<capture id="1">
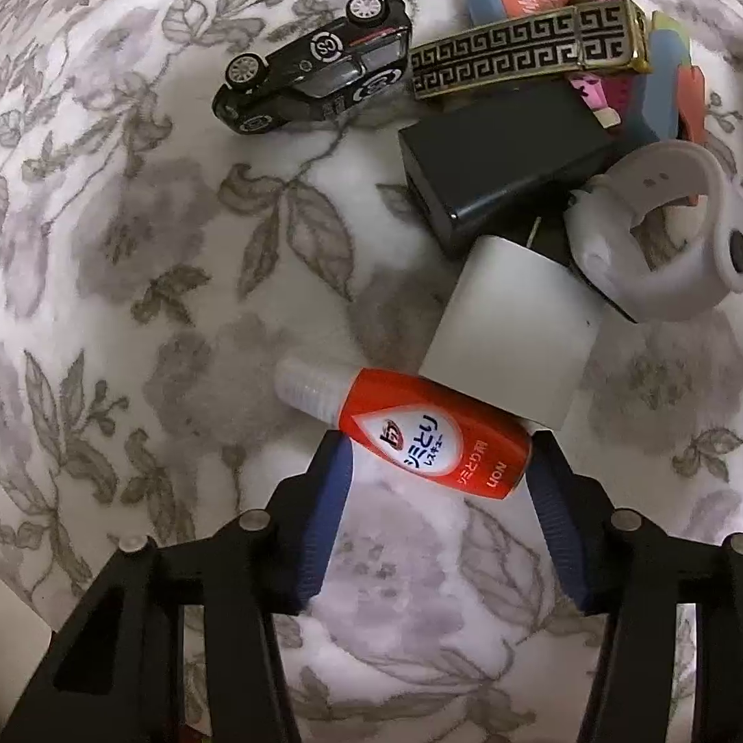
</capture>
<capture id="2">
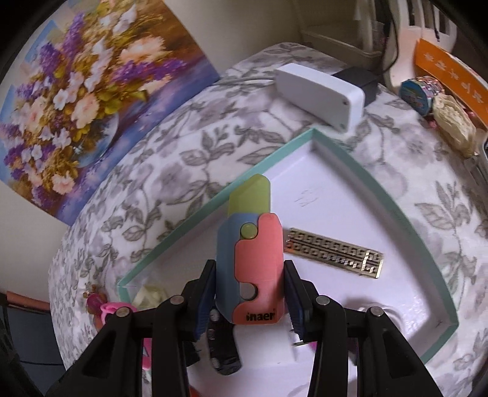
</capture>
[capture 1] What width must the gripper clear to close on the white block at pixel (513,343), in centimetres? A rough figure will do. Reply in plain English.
Somewhere near 4 centimeters.
